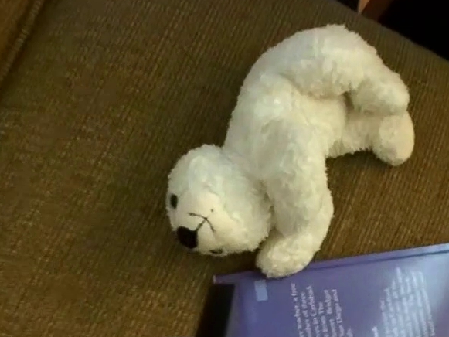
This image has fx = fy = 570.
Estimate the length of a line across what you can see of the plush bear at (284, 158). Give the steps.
Actual size ~ 17.1 cm
Endpoints: (197, 251), (380, 58)
Size in the image = sqrt((380 - 197)**2 + (251 - 58)**2) = 266 px
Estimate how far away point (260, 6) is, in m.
0.434
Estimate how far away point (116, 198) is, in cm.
37.5
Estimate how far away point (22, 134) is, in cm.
37.7
